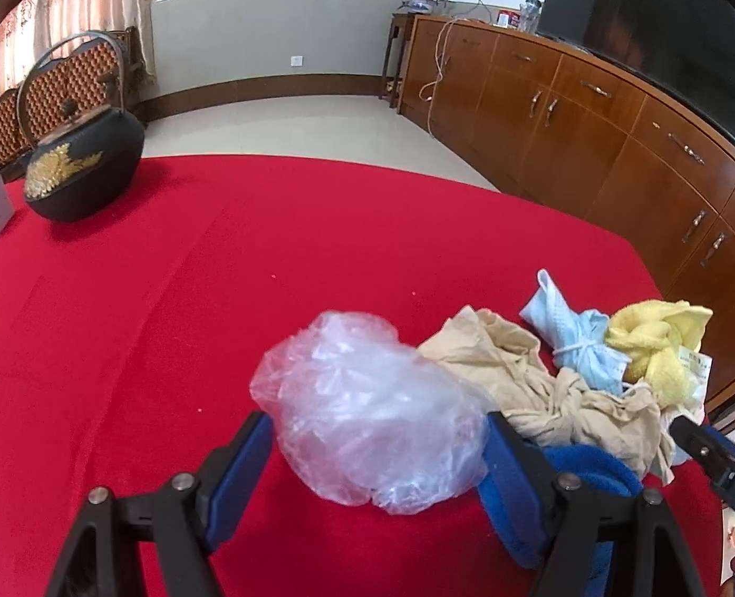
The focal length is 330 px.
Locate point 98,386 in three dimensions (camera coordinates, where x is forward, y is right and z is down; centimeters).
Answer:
(12.2, -14.4, 4.2)

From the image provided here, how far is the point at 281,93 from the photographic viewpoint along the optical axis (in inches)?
78.46

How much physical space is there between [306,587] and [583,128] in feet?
4.175

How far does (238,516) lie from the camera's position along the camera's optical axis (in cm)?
6.9

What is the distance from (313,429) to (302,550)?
0.176ft

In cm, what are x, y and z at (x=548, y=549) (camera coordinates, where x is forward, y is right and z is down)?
(4.7, 4.2, 5.6)

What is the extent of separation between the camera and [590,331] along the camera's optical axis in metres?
0.144

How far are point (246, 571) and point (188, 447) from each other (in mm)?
60

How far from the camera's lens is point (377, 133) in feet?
5.316

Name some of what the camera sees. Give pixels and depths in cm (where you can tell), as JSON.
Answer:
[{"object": "crumpled clear plastic bag", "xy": [360, 383]}, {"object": "beige crumpled paper", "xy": [513, 372], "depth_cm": 13.0}, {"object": "black teapot", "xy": [80, 172]}, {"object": "long wooden cabinet", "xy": [618, 145], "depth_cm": 70.7}, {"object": "red table", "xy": [144, 341], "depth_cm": 14.5}, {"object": "blue cloth", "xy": [593, 472], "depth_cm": 9.5}]

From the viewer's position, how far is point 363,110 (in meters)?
1.907

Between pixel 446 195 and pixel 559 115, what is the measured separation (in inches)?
41.46

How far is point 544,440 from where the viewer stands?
11.5cm

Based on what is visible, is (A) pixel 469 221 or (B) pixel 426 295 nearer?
(B) pixel 426 295

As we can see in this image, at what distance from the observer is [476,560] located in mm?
94

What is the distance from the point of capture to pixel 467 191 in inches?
11.39

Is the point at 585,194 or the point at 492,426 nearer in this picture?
the point at 492,426

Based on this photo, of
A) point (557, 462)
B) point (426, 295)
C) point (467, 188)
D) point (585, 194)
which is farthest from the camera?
point (585, 194)
